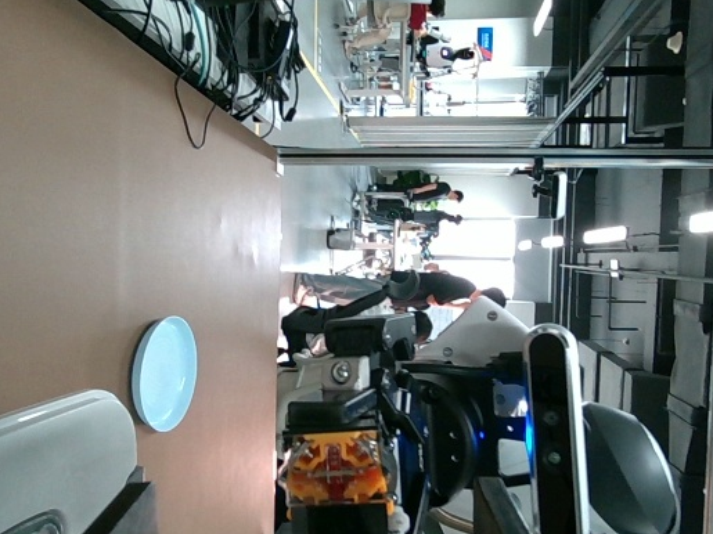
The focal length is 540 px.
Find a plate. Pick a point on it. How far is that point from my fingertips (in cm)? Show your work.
Where the fingertips would meet: pixel (319, 490), depth ≈ 16.4 cm
Plate: pixel (165, 364), depth ≈ 89.7 cm
Ahead = object depth − fingertip depth = 89.7 − 16.4 = 73.3 cm
Right of the fingertips ≈ -30.4 cm
Down from the fingertips ≈ 6.6 cm
Straight-line distance = √(ahead² + right² + down²) = √(73.3² + (-30.4)² + 6.6²) = 79.6 cm
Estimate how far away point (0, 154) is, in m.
0.549
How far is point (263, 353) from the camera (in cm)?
146.8
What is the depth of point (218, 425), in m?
1.153
